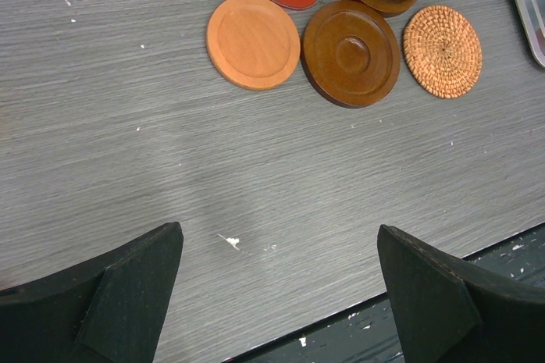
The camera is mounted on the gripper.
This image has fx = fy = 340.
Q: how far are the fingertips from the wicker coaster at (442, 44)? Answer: ~34.6 centimeters
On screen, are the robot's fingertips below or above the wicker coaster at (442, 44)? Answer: below
